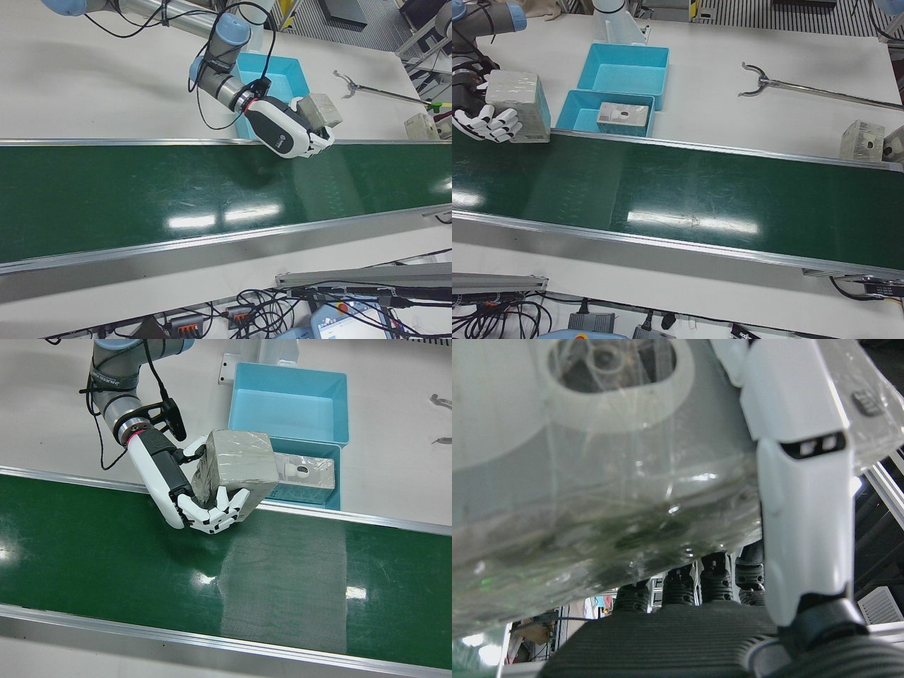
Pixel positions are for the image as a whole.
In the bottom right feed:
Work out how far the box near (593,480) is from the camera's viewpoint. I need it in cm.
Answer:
9.2cm.
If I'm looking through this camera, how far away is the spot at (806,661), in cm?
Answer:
7.6cm.
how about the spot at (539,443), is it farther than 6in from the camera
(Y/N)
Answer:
N.
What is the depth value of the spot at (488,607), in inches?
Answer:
5.4in.
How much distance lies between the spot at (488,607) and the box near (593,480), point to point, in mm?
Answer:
87mm.
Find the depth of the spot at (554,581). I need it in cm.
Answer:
13.7cm.
